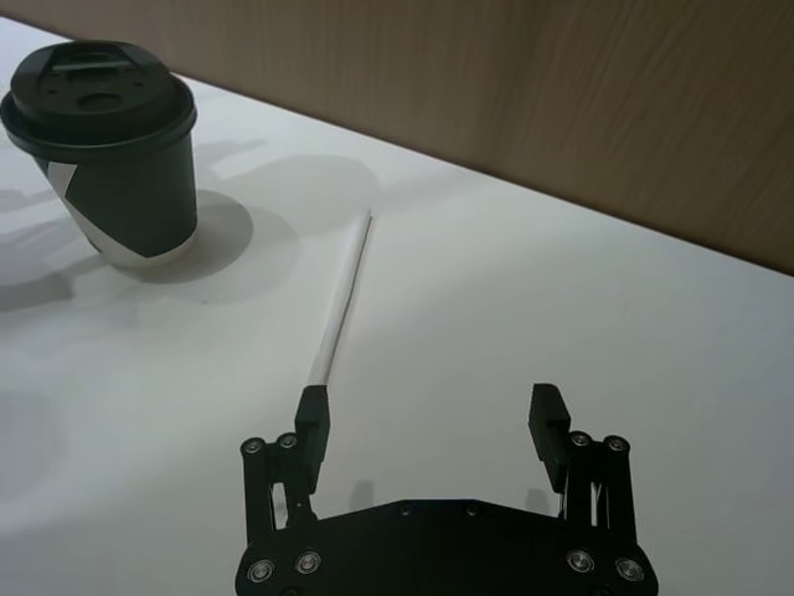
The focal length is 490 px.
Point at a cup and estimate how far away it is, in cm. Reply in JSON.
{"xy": [103, 117], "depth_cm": 22.6}
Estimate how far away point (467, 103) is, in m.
0.386
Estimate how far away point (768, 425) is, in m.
0.303
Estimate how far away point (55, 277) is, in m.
0.289
